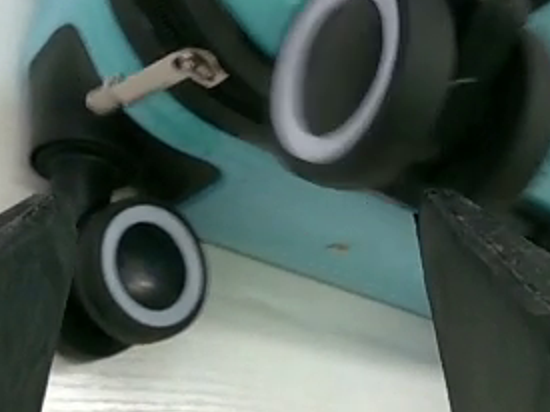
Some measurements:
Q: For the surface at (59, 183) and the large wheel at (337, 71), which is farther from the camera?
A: The surface at (59, 183), I'd say.
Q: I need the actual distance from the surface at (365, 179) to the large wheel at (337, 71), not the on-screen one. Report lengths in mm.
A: approx 26 millimeters
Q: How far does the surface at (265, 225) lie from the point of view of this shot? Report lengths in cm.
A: Somewhere near 34.4 centimeters.
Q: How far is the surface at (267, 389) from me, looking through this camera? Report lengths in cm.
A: About 35.9 centimeters.
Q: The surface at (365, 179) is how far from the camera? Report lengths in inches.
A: Approximately 6.8 inches.
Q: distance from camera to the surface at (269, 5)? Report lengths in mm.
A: That's 216 millimeters.
